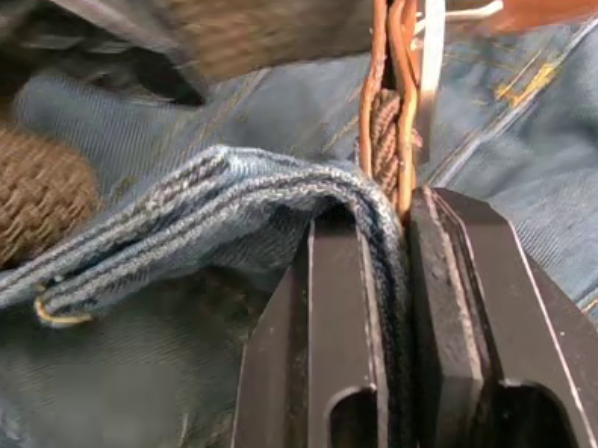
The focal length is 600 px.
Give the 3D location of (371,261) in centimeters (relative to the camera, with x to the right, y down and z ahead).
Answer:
(0.9, 0.5, 7.2)

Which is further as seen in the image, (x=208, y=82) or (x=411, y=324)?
(x=208, y=82)

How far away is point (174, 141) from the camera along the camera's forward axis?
19.7 centimetres

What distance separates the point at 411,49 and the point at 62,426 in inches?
4.35

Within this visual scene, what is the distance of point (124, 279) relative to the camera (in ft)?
0.314

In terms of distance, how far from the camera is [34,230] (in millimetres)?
128

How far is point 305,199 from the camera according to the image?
3.16 inches

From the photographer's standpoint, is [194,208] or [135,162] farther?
[135,162]

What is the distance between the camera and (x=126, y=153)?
0.628 feet

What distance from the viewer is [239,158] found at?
8.7 centimetres

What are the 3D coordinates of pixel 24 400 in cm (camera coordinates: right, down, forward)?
(-6.2, 4.0, 13.8)

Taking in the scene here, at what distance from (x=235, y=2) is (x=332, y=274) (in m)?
0.083

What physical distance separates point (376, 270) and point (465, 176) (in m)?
0.134

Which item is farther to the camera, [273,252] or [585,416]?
[273,252]

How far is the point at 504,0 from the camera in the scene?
0.420 ft

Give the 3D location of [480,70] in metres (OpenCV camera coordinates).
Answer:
(0.070, -0.059, 0.227)

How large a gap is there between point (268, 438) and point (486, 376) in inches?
0.89

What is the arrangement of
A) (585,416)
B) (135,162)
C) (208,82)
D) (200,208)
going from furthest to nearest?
1. (135,162)
2. (208,82)
3. (200,208)
4. (585,416)

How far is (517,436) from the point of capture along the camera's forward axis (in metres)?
0.059

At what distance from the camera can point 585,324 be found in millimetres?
63

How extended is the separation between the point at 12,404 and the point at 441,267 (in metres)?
0.112

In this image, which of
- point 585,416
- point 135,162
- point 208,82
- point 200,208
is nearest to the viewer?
point 585,416
